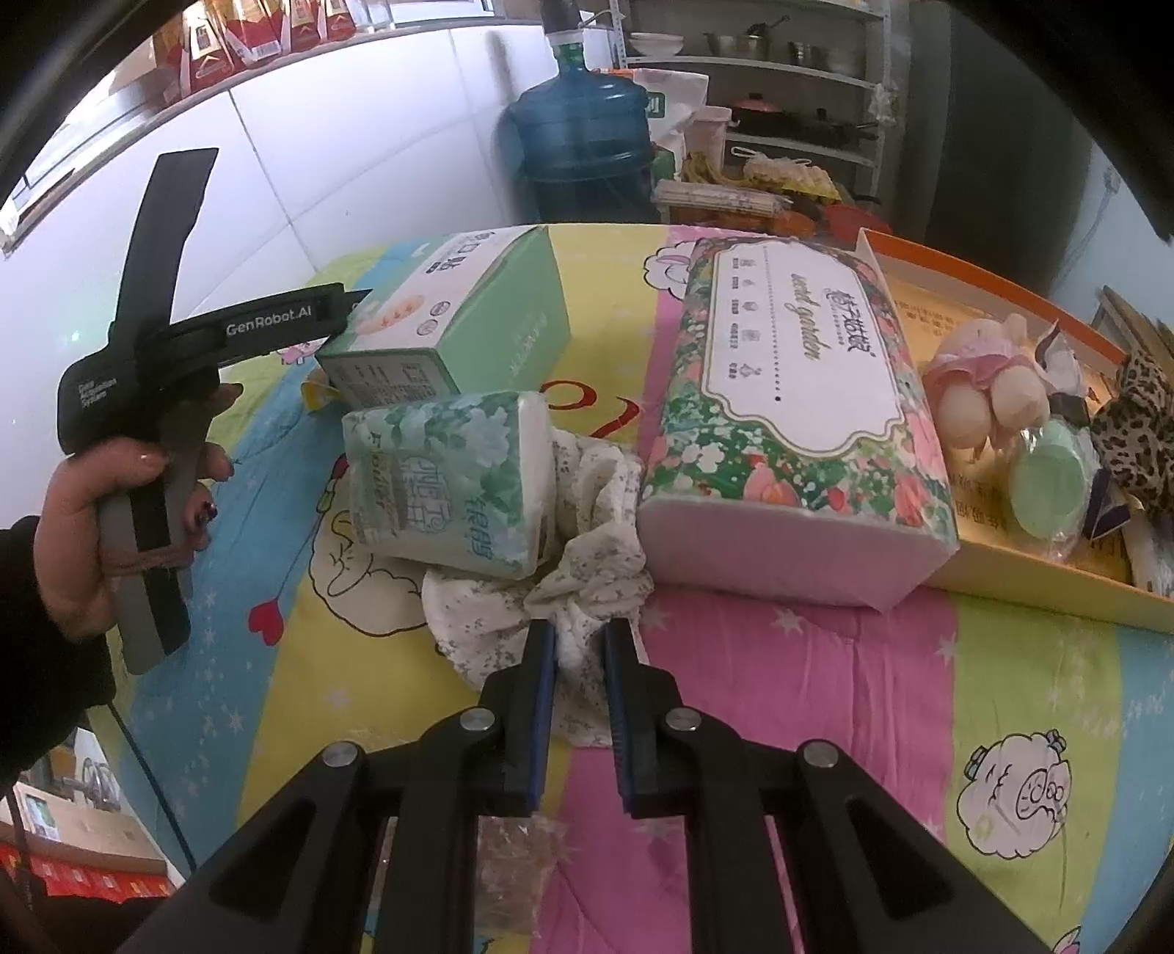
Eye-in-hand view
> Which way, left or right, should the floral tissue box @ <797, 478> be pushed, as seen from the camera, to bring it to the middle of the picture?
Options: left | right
left
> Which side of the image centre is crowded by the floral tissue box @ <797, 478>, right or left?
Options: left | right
right
